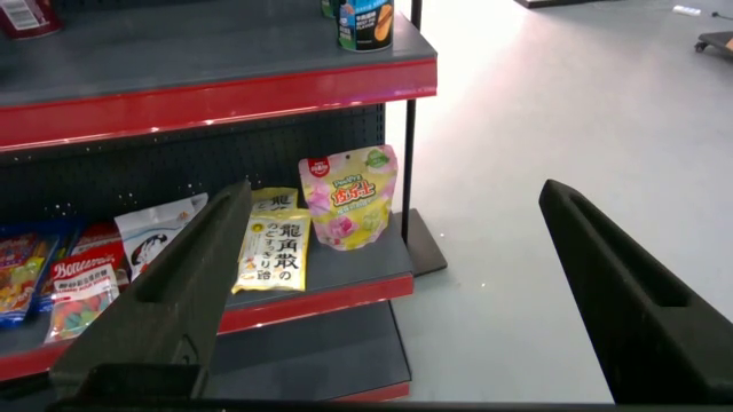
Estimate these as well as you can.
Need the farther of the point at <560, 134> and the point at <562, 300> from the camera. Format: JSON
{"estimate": "point at <560, 134>"}
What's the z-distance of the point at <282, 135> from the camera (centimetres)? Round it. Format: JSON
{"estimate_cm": 81}
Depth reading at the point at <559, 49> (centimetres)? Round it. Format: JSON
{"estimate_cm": 270}
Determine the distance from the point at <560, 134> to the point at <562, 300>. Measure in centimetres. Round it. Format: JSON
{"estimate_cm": 106}
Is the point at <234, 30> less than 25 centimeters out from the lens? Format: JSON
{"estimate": false}
